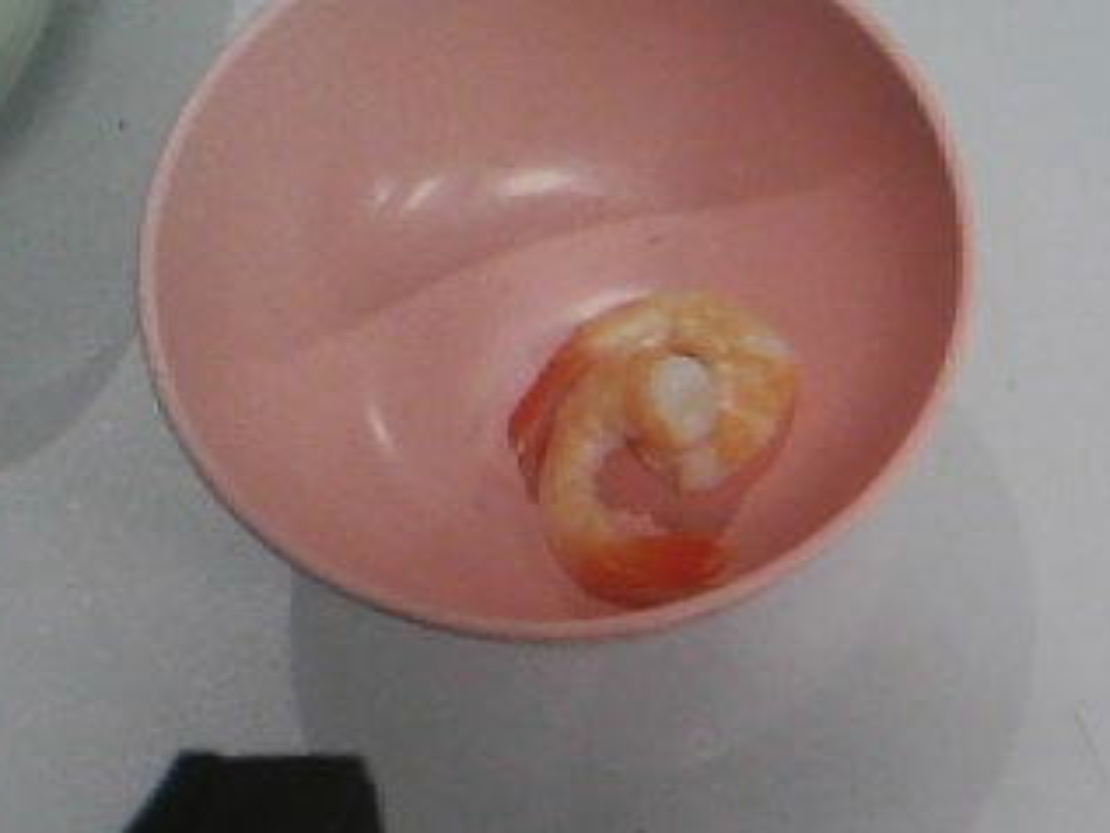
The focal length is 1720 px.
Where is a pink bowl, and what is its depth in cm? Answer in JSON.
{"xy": [526, 117], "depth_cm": 33.1}
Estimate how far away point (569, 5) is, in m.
0.317
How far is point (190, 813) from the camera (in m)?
0.105
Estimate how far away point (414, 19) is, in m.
0.310
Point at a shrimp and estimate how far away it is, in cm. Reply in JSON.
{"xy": [681, 379], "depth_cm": 30.5}
